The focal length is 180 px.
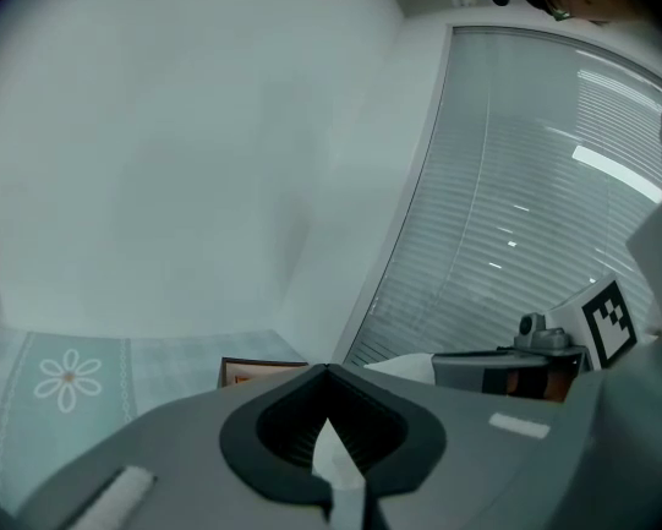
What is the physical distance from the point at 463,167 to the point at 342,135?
0.43m

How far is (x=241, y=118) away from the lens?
366 mm

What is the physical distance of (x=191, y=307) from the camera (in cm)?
41.9

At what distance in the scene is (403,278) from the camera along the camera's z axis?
474mm

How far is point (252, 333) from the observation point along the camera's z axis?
589 mm

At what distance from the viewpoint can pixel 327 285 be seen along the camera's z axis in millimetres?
575

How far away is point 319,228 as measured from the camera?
0.64 meters

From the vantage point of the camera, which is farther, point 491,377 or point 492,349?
point 492,349

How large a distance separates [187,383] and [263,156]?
0.58 meters

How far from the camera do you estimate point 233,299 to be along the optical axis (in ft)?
1.68

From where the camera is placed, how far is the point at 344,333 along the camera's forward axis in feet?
1.67

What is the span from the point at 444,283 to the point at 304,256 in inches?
17.93

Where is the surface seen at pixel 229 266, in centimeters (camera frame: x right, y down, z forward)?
(-28.3, 0.0, 47.7)

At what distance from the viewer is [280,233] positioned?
57.4cm

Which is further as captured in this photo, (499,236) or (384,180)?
(384,180)

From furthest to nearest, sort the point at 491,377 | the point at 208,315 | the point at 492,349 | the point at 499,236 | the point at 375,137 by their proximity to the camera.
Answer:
the point at 375,137
the point at 208,315
the point at 499,236
the point at 492,349
the point at 491,377

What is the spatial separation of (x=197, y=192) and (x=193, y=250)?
13.7 cm

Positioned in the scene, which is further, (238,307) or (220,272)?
(238,307)

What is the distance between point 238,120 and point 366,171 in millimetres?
400

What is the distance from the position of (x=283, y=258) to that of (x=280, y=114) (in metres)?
0.44

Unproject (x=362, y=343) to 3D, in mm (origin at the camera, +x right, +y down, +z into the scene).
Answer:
(93, 227, 502)

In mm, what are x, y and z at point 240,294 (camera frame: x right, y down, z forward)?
(-278, 87, 528)

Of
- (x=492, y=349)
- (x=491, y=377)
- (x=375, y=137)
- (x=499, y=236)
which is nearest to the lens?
(x=491, y=377)
